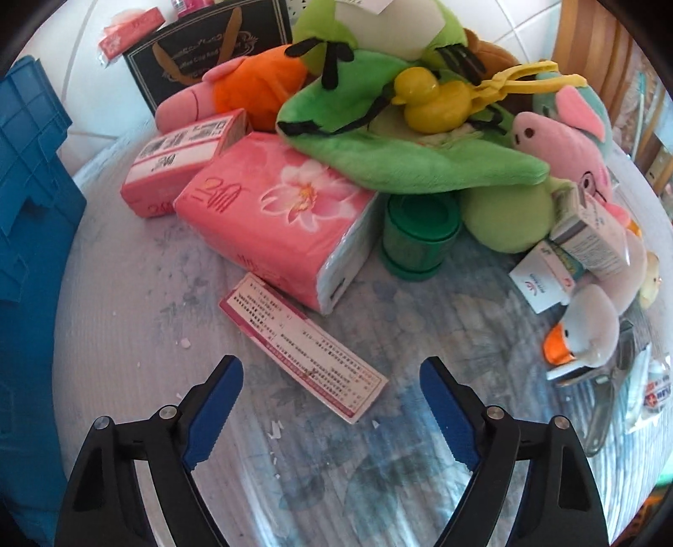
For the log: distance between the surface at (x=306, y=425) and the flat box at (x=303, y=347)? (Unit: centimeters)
about 4.3 centimeters

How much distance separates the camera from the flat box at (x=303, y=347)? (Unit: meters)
about 0.126 meters

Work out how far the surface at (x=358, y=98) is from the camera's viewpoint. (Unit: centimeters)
about 14.3 centimeters

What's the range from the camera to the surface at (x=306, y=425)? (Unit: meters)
about 0.124 meters

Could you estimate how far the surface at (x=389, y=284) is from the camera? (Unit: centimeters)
about 15.4 centimeters

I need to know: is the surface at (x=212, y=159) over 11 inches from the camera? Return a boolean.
false

